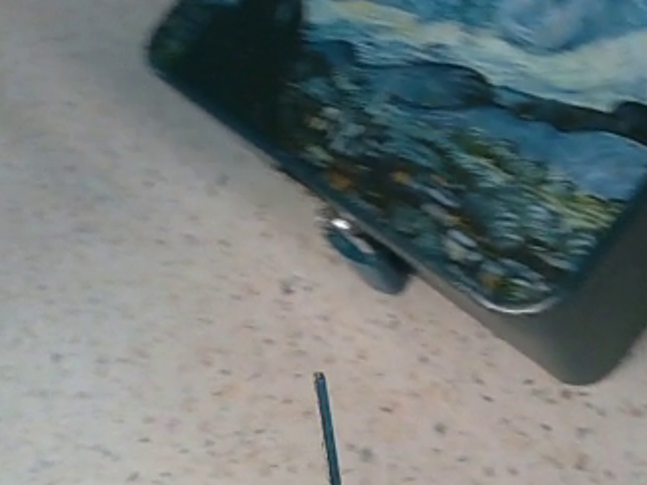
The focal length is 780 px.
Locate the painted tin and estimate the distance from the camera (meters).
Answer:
(501,38), 0.199 meters

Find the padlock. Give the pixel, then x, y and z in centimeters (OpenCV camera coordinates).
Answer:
(364, 257), at (1.3, 0.5, 25.0)

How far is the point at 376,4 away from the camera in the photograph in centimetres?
22.4

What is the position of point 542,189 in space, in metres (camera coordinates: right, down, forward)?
(0.050, -0.012, 0.177)

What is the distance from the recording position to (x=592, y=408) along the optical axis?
0.224 m

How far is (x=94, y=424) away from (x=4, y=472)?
0.049 metres

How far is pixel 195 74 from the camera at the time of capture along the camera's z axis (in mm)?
250

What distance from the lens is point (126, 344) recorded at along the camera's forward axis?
1.046 ft

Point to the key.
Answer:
(330, 456)

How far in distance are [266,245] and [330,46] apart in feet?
0.331

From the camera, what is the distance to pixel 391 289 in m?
0.266

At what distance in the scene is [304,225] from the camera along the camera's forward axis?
30.1cm

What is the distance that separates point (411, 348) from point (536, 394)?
1.77 inches

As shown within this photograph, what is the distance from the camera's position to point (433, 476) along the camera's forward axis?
0.238 m

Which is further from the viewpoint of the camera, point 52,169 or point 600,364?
point 52,169

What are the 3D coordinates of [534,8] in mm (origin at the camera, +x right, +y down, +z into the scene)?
(53, -59, 197)

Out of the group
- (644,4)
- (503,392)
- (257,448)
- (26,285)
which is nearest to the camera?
(644,4)

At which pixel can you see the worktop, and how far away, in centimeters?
(4, 376), 34.6 centimeters

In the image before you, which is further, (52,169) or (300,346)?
(52,169)

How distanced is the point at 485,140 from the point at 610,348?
0.230 feet

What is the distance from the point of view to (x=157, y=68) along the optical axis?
260mm
